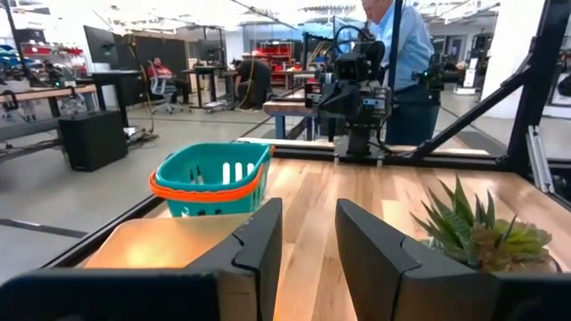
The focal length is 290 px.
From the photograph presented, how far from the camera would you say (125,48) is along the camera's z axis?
412.8cm

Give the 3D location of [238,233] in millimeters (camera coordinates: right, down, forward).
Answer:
(-13, 19, 77)

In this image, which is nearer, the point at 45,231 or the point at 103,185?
the point at 45,231

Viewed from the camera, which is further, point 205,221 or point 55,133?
point 55,133

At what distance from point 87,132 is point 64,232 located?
54.29 inches

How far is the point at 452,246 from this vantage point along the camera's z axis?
0.29 m

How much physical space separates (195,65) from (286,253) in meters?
5.22

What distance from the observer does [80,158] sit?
3098 mm

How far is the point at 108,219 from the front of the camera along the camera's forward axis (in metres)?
2.19

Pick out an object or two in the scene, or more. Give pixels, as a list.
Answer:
- person [403,54]

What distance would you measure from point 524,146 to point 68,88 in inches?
154.88

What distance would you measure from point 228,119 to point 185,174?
15.859 ft

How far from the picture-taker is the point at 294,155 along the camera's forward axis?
31.13 inches

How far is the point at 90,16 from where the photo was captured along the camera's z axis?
14.155 ft

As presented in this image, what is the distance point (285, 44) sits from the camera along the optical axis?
4831 millimetres

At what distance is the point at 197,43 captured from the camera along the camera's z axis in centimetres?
497.1

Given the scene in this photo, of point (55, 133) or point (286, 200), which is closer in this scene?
point (286, 200)

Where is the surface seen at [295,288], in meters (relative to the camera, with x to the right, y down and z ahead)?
(0.010, 0.149, 0.343)
